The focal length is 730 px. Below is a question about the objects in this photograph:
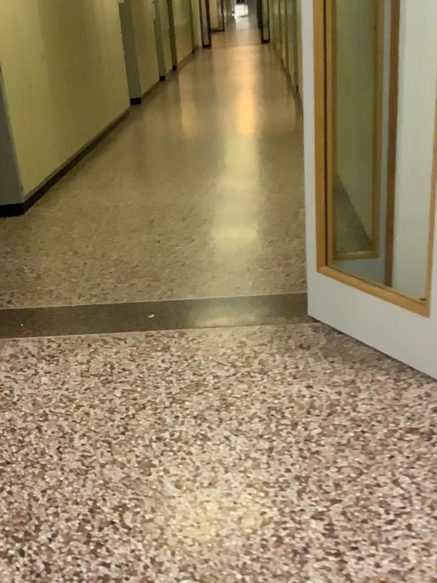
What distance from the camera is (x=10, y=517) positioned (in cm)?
236

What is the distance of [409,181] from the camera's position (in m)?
3.42

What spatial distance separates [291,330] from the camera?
3.59m

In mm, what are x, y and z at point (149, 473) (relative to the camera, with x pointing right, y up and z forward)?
(-241, -634, 2549)

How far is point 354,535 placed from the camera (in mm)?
2174

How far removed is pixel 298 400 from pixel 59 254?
2.50 meters

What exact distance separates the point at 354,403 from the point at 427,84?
1.38m

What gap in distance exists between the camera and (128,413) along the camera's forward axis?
293cm

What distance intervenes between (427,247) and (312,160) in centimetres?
87

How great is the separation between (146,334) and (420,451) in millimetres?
1568

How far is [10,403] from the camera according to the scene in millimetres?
3077

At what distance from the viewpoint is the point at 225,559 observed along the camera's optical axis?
2.12m

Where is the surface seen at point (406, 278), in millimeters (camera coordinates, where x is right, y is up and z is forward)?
(881, 60, 3450)

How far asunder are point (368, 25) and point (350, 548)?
2.29m

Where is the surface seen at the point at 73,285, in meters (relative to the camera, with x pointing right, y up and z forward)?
(-0.86, 0.04, 4.35)

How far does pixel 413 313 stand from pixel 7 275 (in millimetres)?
2647

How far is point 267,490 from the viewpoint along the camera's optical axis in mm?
2414

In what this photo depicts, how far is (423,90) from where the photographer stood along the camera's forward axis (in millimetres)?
3205
